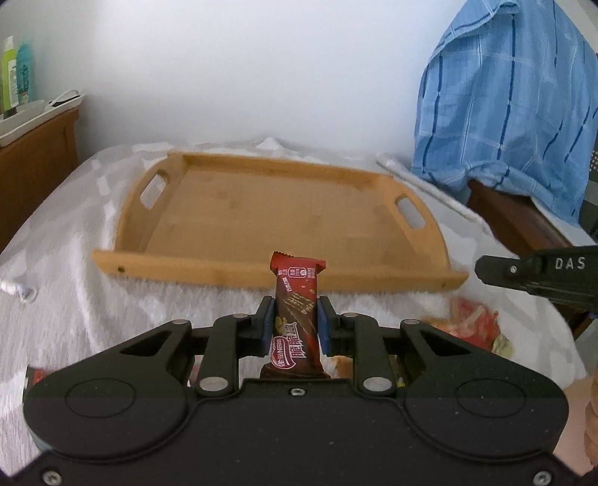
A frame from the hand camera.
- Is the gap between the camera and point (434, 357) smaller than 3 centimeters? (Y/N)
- N
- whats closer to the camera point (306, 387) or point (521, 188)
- Point (306, 387)
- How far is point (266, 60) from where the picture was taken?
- 51.5 centimeters
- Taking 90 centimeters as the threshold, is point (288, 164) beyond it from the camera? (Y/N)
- N
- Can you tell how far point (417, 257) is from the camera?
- 30.8 centimeters
